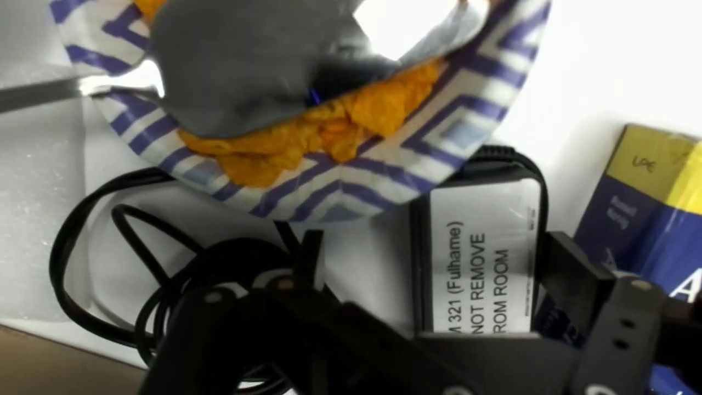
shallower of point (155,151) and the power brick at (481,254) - point (155,151)
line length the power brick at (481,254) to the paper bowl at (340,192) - 6.0 cm
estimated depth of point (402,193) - 13.8 cm
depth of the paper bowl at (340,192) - 14.1 cm
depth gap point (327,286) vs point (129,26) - 5.9 cm
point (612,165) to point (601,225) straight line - 2.6 cm
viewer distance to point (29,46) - 15.2 cm
